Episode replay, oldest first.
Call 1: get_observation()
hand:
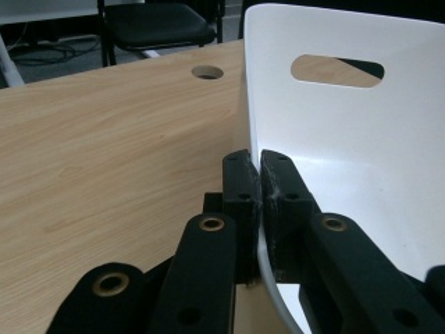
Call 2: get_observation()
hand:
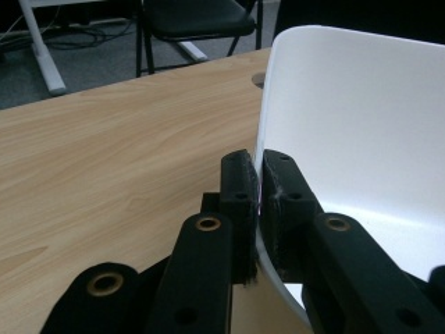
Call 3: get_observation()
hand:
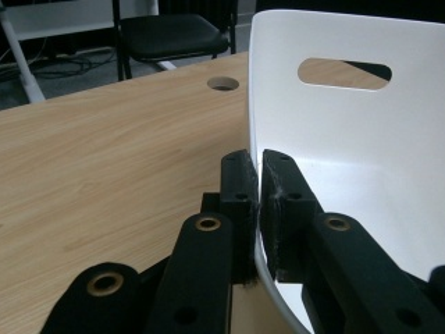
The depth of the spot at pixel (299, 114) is 28.7cm.
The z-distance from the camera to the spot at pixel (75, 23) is 157.4cm.
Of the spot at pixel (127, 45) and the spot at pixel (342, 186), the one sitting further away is the spot at pixel (127, 45).
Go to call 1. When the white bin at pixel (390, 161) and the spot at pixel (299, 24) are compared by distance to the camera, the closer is the spot at pixel (299, 24).
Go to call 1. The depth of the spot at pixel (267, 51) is 24.1cm.
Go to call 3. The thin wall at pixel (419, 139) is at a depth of 27.7cm.
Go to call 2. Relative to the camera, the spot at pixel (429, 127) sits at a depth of 21.6cm.
